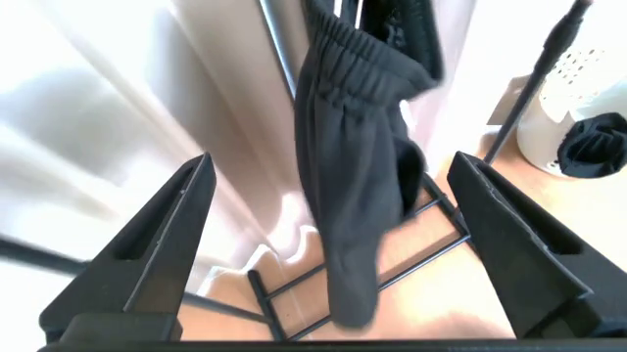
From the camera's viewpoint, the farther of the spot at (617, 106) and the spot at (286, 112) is the spot at (617, 106).
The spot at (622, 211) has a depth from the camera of 1064 millimeters.
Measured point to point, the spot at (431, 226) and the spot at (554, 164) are 461 millimeters apart.
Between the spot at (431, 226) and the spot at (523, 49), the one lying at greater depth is the spot at (431, 226).
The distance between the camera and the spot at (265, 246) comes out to 1242 millimeters.
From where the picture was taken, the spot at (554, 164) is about 1079 millimeters away.
